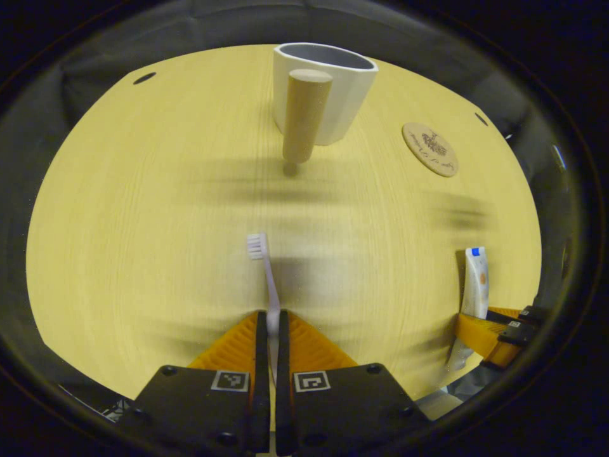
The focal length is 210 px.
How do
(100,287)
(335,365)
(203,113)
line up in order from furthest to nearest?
(203,113), (100,287), (335,365)

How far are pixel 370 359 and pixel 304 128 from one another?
20.6cm

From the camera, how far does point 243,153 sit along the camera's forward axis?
0.553ft

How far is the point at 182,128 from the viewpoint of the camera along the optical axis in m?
0.168

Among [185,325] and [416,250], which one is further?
[416,250]

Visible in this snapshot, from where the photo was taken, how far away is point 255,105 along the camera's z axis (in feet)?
0.617

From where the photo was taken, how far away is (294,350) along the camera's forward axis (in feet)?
0.297

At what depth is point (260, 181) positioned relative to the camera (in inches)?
6.44

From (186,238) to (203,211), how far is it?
0.097 feet

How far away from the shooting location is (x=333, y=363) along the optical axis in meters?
0.079

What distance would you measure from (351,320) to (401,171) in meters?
0.168

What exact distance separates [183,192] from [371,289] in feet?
0.605

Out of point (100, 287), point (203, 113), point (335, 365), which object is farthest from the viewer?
point (203, 113)

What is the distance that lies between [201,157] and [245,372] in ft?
0.630

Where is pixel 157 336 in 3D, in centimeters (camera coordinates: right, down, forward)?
(-12.0, 10.6, 11.5)

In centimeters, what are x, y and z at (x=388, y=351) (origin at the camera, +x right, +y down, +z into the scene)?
(8.4, 12.4, 14.2)

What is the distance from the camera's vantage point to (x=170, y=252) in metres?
0.137

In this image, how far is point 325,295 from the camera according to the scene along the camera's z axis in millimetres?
148

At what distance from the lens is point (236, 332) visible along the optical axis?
10.2 centimetres

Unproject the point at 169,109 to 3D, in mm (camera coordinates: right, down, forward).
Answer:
(-162, -179, 175)

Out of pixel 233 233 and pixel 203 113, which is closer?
pixel 233 233

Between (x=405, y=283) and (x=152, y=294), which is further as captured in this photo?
(x=405, y=283)

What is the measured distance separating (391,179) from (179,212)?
0.199m
